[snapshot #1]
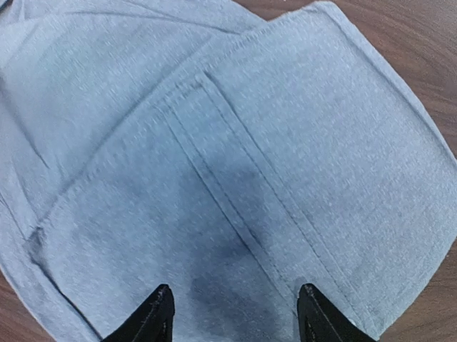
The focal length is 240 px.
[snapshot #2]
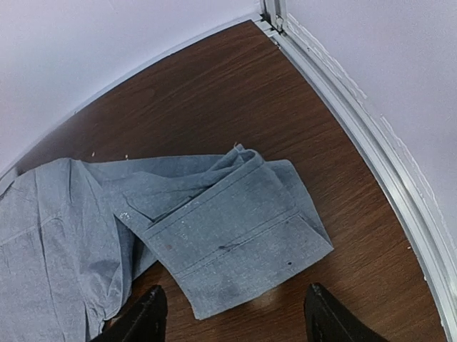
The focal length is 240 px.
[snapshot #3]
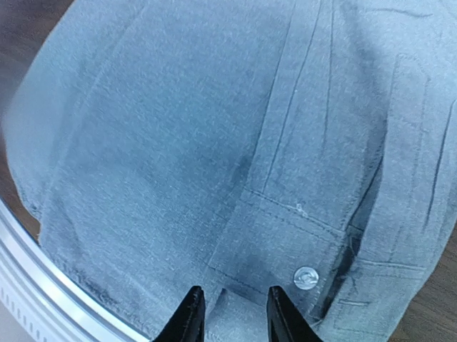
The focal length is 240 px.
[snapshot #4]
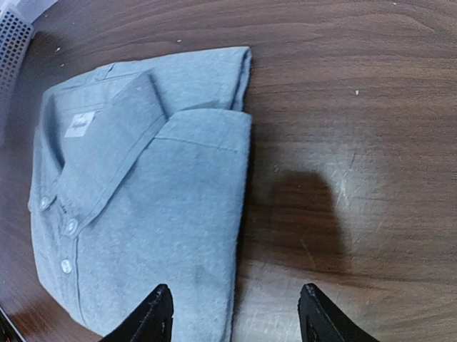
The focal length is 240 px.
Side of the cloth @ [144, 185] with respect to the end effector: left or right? left
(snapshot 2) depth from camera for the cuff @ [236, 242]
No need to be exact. ~7 inches
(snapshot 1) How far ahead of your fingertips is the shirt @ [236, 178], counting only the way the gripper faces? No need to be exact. ~2 inches
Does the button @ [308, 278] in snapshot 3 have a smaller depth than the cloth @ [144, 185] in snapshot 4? yes
